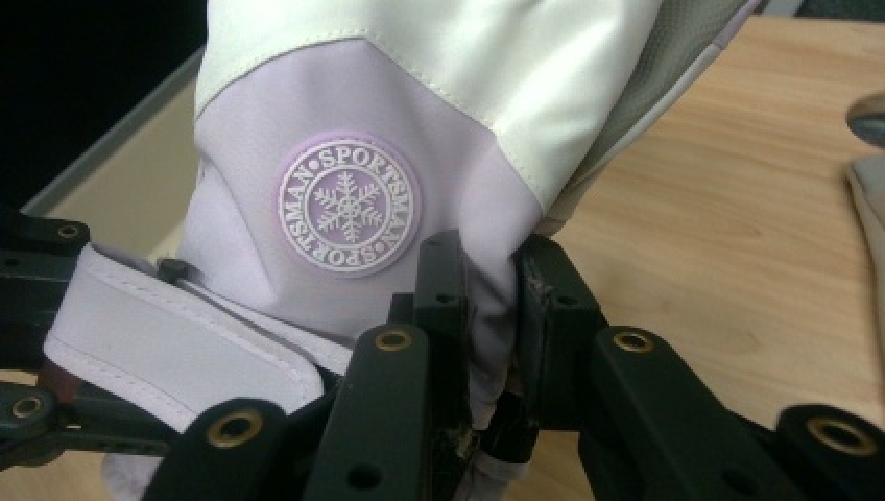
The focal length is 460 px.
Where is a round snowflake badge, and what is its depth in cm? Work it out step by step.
Position in the image: (351, 205)
Edges: (278, 204), (418, 204)
Apparent size = 418 - 278 = 140 px
Actual size ≈ 2.8 cm
Depth = focal length · actual size / apparent size = 460 · 2.8 / 140 = 9.2 cm
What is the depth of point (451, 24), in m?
0.085
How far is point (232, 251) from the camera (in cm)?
9.5
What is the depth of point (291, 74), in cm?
8.5
